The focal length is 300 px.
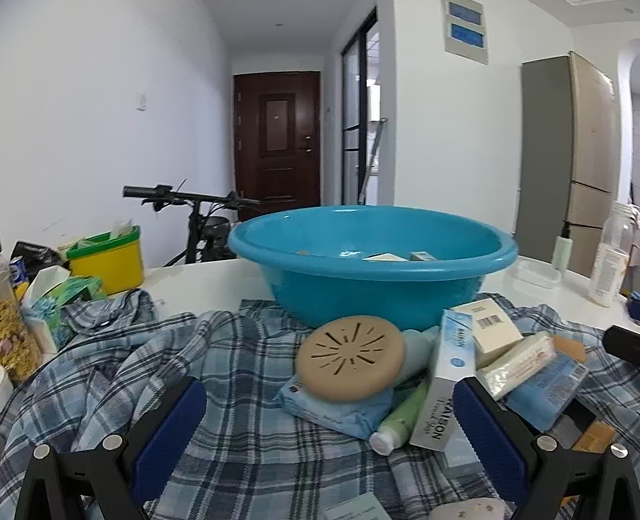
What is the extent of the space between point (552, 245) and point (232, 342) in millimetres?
1897

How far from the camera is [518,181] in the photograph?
166.1 centimetres

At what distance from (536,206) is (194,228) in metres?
1.908

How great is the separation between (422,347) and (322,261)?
111mm

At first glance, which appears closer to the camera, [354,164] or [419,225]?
[419,225]

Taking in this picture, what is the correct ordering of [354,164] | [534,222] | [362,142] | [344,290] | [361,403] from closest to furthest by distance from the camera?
[361,403] → [344,290] → [534,222] → [362,142] → [354,164]

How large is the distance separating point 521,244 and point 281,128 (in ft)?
11.042

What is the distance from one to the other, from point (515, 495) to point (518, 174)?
215.8cm

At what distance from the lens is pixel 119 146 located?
0.930 metres

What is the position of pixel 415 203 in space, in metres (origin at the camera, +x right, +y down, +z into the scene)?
(0.549, -0.338, 1.653)

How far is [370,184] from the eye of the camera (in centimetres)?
253.7

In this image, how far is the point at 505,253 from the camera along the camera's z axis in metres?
0.247

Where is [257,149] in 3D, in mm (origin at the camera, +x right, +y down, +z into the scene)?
(-878, -1564, 3928)

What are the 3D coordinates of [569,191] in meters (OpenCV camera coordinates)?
(1.415, -0.448, 1.232)

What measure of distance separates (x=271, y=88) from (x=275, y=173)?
1.271 m

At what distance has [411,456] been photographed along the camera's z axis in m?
0.156

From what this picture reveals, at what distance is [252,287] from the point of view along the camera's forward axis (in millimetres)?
428

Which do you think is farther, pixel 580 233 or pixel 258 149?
pixel 258 149

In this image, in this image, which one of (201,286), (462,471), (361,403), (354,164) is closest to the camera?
(462,471)

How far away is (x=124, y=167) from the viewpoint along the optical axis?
0.994 meters

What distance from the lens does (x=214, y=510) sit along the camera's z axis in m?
0.121

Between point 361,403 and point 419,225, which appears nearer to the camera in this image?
point 361,403

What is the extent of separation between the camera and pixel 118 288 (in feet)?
1.357
